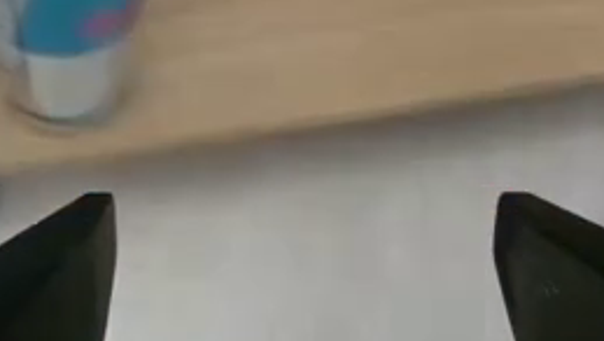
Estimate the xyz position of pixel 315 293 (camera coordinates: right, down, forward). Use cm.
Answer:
(0.5, 5.1, 32.9)

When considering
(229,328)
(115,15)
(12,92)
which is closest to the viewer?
(115,15)

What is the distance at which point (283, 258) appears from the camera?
1.082ft

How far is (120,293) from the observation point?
30.7 centimetres

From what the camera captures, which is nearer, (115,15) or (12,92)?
(115,15)

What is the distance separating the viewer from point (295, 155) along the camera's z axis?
0.346 metres

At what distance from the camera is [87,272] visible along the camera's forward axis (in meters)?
0.090

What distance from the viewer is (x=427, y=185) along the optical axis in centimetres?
35.8

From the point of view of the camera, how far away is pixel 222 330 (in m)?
0.314

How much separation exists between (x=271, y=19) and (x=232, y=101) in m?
0.041

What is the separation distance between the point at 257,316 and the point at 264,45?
0.111 m

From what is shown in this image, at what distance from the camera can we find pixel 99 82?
0.242 m

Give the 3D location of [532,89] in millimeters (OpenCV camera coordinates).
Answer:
(98, -35, 332)

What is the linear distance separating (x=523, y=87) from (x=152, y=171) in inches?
6.39

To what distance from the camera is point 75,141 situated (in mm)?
269

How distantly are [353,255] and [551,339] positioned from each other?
24.4 centimetres

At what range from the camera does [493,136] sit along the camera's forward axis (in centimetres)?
37.7

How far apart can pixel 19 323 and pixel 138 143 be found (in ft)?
0.687

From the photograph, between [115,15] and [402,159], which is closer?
[115,15]

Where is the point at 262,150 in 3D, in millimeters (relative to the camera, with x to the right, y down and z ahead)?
(-19, -9, 342)

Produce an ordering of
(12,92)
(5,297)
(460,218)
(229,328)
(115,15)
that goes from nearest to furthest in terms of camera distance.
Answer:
(5,297), (115,15), (12,92), (229,328), (460,218)

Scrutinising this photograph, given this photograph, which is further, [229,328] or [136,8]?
[229,328]

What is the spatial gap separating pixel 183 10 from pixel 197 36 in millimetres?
13
